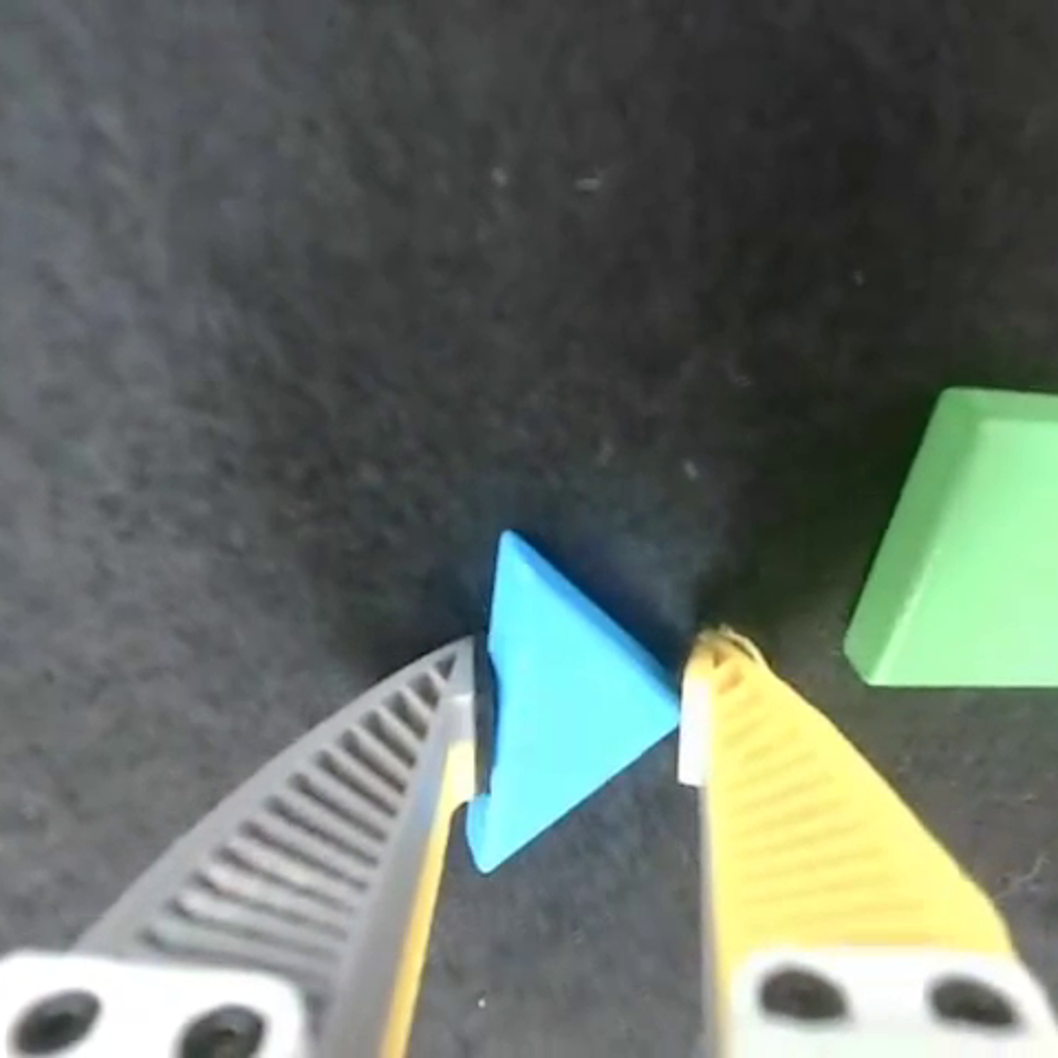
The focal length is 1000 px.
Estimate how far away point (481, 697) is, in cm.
11.1
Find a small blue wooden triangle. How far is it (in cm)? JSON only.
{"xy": [560, 717], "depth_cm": 11.2}
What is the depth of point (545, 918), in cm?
13.7
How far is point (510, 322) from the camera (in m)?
0.090
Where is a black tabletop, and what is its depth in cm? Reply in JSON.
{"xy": [197, 329], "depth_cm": 8.6}
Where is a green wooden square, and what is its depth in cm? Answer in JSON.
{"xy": [1048, 543], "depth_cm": 10.9}
